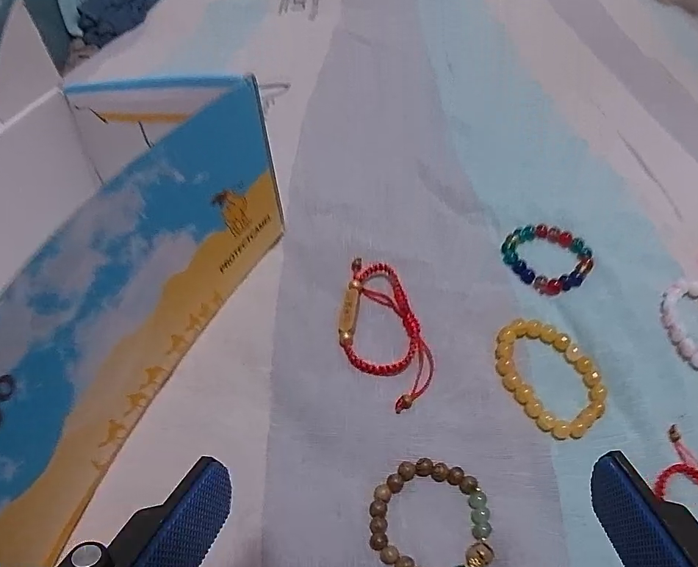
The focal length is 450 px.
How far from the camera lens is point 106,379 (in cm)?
20.0

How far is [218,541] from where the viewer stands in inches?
7.18

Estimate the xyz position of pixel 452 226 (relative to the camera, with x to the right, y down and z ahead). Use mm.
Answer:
(74, -42, 320)

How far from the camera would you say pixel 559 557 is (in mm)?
168

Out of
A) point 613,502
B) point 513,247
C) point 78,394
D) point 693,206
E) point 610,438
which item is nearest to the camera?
point 613,502

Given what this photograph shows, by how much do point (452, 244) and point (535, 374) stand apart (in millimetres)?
110

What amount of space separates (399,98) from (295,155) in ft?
0.52

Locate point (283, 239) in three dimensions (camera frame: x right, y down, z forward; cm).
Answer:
(-4.6, -3.1, 31.9)

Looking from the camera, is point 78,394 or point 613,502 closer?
point 613,502

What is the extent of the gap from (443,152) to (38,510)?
401 mm

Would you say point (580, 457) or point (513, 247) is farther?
point (513, 247)

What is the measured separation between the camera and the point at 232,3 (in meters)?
0.83

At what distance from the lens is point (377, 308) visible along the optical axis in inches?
10.66

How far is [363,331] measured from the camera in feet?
0.85

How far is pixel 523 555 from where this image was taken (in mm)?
171

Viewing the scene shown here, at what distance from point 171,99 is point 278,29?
0.56 m

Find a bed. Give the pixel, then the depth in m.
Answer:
(414, 100), 0.475 m

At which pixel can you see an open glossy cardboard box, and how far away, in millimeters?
(69,327), 173 millimeters

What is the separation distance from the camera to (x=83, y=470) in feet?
0.63
